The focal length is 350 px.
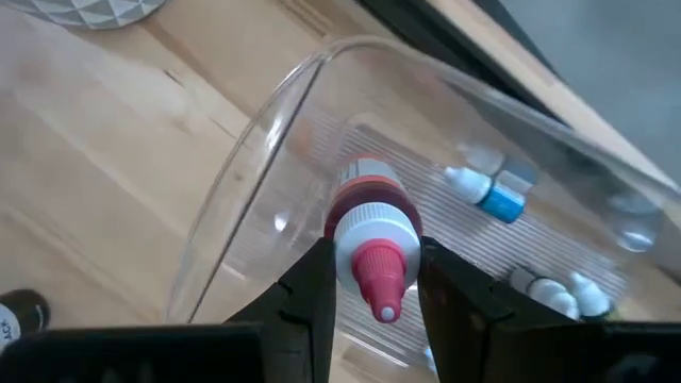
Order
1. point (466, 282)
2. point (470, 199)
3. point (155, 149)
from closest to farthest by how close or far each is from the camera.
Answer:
point (466, 282) → point (470, 199) → point (155, 149)

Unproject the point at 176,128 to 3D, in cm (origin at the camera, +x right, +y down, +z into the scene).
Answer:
(-10.6, -4.1, 21.8)

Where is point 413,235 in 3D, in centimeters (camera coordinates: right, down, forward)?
(1.9, 1.2, 9.6)

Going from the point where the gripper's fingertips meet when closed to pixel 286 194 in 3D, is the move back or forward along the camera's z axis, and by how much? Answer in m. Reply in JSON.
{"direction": "forward", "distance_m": 0.110}

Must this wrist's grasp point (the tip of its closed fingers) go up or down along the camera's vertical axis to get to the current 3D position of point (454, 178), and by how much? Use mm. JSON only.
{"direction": "up", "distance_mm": 27}

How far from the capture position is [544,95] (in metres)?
0.20

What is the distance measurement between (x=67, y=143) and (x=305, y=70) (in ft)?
0.53

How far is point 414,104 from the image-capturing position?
211 mm

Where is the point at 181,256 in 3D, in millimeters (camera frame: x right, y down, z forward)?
(-106, 42, 225)

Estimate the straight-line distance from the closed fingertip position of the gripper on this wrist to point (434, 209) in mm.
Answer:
117

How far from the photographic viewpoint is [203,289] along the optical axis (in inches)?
8.90

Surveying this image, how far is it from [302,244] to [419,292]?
13.4 cm

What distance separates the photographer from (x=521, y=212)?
0.633 feet

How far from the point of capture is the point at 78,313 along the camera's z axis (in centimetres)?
23.0

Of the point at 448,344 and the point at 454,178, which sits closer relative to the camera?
the point at 448,344

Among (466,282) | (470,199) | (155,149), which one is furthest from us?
(155,149)

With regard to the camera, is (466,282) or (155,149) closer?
(466,282)

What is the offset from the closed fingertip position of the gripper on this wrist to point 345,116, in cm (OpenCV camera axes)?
(-0.9, -6.6, 10.4)

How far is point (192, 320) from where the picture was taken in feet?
0.75

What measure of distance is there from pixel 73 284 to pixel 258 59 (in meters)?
0.19

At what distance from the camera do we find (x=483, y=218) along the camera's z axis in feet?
0.70

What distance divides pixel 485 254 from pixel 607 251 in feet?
0.25

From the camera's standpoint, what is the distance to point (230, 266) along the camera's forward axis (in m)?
0.22

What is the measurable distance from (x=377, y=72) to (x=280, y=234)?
0.12 m

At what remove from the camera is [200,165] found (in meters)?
0.22

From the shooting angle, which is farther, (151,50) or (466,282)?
(151,50)

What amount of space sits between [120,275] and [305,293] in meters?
0.21
